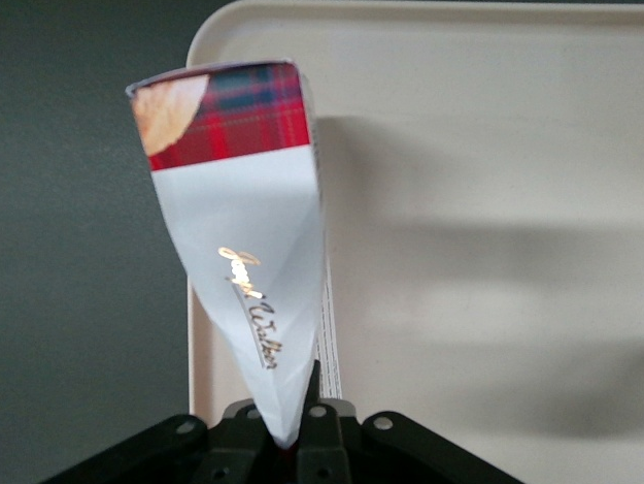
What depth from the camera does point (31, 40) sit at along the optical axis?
0.21 metres

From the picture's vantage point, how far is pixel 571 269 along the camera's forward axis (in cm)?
20.4

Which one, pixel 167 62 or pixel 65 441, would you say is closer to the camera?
pixel 167 62

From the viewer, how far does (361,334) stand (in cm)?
21.5

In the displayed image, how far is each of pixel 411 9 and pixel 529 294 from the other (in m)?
0.15

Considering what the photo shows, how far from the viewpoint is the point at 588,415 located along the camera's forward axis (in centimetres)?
21.4

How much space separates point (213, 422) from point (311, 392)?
12.5cm

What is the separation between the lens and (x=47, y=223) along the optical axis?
21.8cm

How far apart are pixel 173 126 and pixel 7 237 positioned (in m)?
0.19

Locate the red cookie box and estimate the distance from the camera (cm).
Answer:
(242,244), 10.1 cm

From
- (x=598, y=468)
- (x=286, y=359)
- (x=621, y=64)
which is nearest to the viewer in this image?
(x=286, y=359)

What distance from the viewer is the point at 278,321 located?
103mm

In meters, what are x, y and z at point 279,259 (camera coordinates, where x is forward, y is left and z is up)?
(0.102, 0.011, -0.004)

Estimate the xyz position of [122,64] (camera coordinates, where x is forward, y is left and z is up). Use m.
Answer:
(0.205, 0.102, 0.091)

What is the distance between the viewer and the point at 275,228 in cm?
10.1

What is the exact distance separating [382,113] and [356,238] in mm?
64

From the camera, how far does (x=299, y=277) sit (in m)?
0.10

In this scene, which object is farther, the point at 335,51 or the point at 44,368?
the point at 44,368
